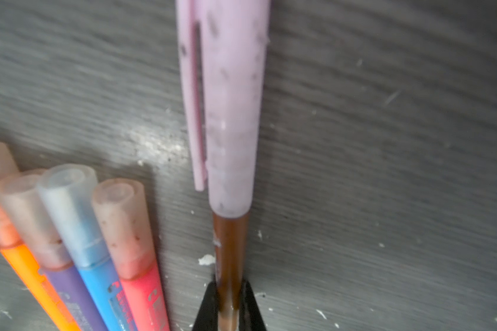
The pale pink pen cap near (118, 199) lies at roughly 6.1 cm from the camera.
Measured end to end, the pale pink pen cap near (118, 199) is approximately 3.8 cm.
